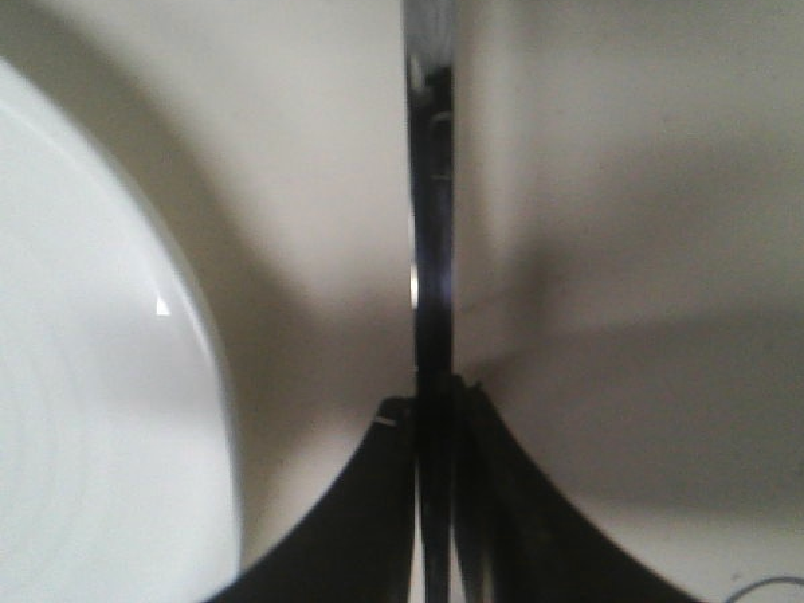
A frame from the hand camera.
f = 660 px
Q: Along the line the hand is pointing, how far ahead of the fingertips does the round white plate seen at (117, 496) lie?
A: 1.3 cm
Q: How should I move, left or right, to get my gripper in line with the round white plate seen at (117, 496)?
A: Left
